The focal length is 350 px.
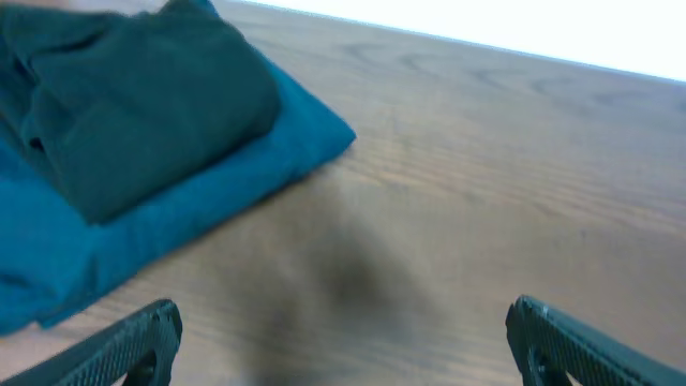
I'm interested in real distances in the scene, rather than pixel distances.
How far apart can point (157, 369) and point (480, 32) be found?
0.639m

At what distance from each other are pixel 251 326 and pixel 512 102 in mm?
443

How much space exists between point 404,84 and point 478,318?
1.056 feet

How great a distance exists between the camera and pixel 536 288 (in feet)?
1.037

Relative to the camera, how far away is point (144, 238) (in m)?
0.240

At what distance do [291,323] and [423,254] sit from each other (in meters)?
0.135

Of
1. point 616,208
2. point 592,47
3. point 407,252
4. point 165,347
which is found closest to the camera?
point 165,347

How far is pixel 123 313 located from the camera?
0.861 ft

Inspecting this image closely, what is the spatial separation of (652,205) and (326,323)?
40.0cm

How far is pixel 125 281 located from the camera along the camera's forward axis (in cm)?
27.7

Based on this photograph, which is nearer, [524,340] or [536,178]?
[524,340]

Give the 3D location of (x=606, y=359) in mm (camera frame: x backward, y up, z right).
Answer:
(-62, -30, 47)

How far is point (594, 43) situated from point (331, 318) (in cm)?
61.1

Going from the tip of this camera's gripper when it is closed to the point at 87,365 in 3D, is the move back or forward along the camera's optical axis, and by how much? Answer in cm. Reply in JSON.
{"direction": "back", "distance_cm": 3.4}

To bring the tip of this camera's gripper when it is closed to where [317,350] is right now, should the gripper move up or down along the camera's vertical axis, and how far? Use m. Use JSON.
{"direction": "down", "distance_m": 0.085}

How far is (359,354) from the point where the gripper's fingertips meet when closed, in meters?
0.193

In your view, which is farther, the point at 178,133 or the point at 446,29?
the point at 446,29

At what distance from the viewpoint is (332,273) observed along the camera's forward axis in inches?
11.90

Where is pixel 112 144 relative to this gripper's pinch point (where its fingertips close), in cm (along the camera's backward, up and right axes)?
(-11.5, 6.4, -14.1)

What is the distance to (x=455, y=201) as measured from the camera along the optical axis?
0.368 m

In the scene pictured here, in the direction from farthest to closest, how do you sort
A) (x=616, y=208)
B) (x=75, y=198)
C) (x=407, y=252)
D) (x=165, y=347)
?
(x=616, y=208)
(x=407, y=252)
(x=75, y=198)
(x=165, y=347)

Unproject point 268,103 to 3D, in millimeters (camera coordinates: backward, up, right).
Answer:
(-274, 71, -60)

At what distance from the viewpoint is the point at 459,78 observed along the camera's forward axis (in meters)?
0.506

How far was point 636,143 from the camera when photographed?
0.465 metres

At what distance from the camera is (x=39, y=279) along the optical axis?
0.217 m

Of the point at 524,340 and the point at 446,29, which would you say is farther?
the point at 446,29

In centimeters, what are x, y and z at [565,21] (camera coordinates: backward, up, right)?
(-54.3, 27.1, 34.7)
